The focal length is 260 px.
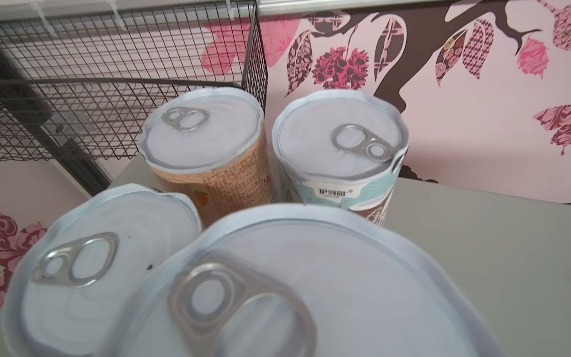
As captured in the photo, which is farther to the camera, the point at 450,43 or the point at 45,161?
the point at 45,161

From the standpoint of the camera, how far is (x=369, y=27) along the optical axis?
359 mm

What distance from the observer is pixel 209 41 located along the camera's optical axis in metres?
0.37

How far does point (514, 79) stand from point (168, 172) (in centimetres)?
52.4

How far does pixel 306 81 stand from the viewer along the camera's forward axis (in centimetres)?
41.4

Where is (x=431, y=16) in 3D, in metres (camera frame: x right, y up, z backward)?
(0.195, 0.200, -0.350)

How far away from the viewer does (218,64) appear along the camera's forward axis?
1.291ft

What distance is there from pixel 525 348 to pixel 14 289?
0.23 metres

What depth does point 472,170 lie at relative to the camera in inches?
21.28

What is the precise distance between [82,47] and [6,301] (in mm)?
381

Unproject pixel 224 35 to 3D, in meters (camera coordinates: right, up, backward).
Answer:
(-0.082, 0.181, -0.364)

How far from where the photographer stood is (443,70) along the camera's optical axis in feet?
1.32

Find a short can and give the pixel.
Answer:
[298, 330]

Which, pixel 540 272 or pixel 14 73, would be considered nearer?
pixel 540 272

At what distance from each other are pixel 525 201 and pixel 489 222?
3.3 centimetres

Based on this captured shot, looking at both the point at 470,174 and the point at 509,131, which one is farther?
the point at 470,174

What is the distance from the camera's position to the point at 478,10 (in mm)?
343

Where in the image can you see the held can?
(373,324)

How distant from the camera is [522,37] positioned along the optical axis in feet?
1.20
